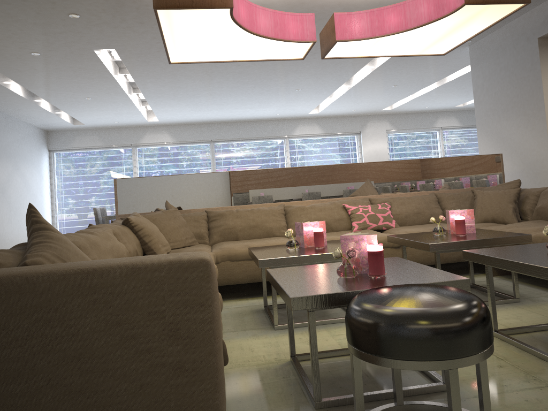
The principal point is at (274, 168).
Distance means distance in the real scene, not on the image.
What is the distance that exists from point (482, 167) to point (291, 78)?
337 cm

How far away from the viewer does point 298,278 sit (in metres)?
1.95

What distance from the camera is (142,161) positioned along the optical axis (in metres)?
10.6

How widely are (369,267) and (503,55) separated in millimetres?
4574

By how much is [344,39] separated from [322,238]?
5.24ft

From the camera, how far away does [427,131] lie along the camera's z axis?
11.7m

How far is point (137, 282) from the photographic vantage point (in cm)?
113

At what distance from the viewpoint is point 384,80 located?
305 inches

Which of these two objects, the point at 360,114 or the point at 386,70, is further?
the point at 360,114

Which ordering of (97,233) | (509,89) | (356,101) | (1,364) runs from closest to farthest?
(1,364)
(97,233)
(509,89)
(356,101)

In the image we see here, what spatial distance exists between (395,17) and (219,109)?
6.05 metres

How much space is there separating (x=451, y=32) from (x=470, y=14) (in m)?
0.37

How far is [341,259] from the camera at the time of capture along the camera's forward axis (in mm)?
2675

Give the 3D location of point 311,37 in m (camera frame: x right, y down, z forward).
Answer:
(0.28, -0.99, 3.59)

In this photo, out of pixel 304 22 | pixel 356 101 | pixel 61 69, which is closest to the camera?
pixel 304 22

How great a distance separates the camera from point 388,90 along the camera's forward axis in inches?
338

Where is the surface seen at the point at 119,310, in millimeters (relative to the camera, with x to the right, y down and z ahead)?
(-366, 336, 1117)

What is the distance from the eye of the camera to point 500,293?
9.97 feet

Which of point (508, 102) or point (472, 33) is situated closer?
point (472, 33)

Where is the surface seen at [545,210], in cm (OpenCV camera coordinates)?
(209, 32, 364)

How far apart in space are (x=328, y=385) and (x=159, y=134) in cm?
936

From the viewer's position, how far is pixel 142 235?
3.08 metres

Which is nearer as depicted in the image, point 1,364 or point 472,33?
point 1,364
